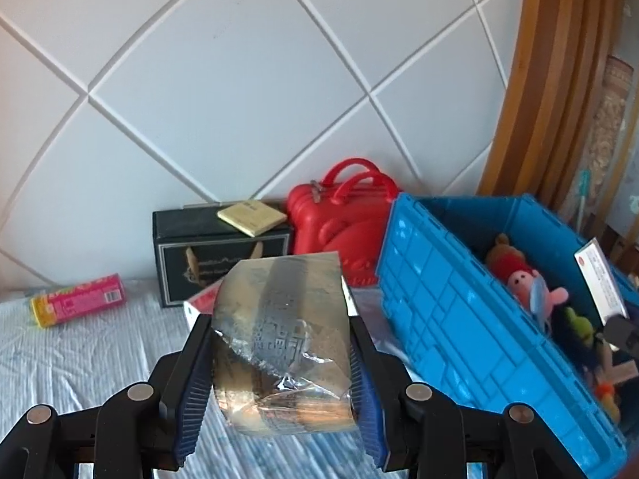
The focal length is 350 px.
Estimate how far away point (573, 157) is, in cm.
94.2
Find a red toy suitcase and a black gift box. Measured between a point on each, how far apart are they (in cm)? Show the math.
Red toy suitcase: at (343, 219), depth ≈ 71.8 cm
Black gift box: at (196, 247), depth ≈ 67.4 cm
Gap in the image plane ≈ 29.7 cm
Depth gap = 71.8 - 67.4 = 4.4 cm
Distance = √(gap in the image plane² + depth gap²) = √(29.7² + 4.4²) = 30.0 cm
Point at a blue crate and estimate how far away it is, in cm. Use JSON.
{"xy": [468, 337], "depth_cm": 44.7}
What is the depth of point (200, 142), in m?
0.70
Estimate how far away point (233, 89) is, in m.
0.66
